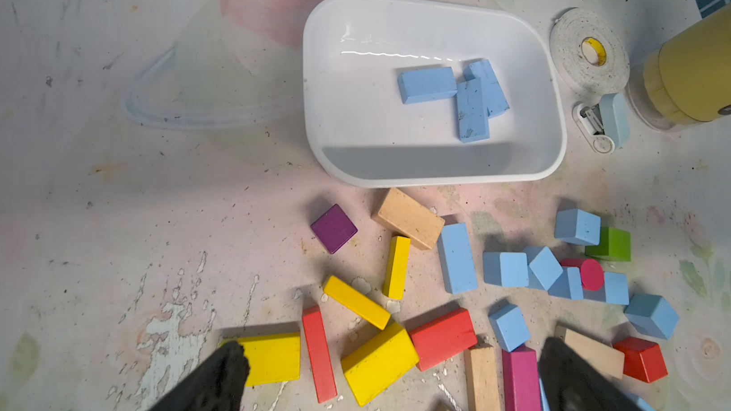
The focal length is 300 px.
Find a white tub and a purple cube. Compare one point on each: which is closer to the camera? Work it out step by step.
White tub: at (366, 70), depth ≈ 32.5 cm
Purple cube: at (334, 228), depth ≈ 25.4 cm
Compare the depths: 25.4 < 32.5
Answer: purple cube
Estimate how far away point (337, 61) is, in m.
0.319
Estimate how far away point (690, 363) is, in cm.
35.4
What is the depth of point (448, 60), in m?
0.354
